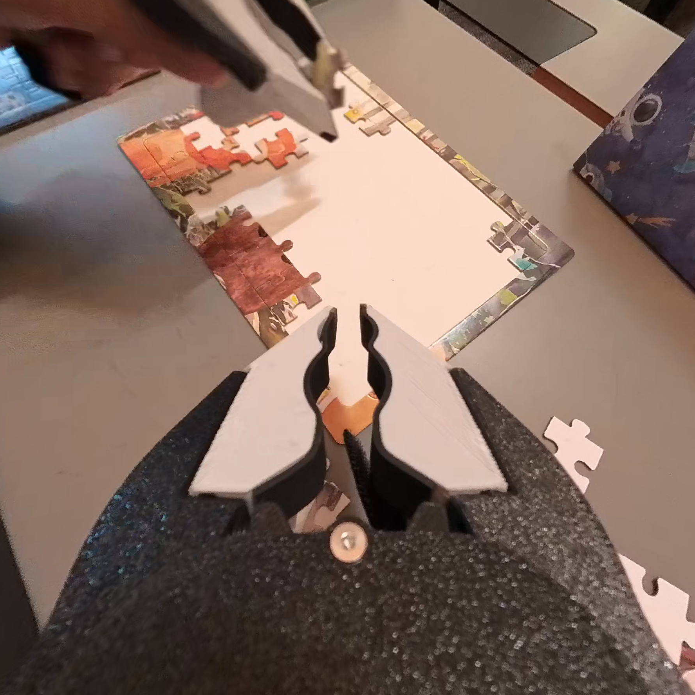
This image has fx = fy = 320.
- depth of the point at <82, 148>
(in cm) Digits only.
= 25.4
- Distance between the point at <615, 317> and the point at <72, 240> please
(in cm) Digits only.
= 37.9
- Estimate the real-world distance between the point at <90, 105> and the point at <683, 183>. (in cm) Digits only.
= 45.8
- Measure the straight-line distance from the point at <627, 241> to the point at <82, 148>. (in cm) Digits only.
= 42.9
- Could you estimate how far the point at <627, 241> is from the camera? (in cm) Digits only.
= 22.9
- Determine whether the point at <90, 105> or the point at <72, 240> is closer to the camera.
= point at <72, 240>
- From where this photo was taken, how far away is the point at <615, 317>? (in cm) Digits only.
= 20.9
